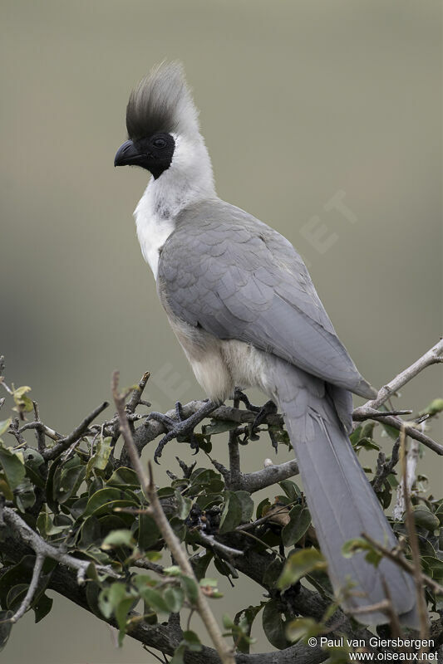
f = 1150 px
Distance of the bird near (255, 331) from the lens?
88.9 centimeters

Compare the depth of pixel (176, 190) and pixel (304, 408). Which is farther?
pixel (176, 190)

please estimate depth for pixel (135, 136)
111.4 centimeters

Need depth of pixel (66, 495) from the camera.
72.1 centimeters

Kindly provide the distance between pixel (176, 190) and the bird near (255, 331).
25.6 centimeters

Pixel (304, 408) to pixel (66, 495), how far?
18.5 centimeters

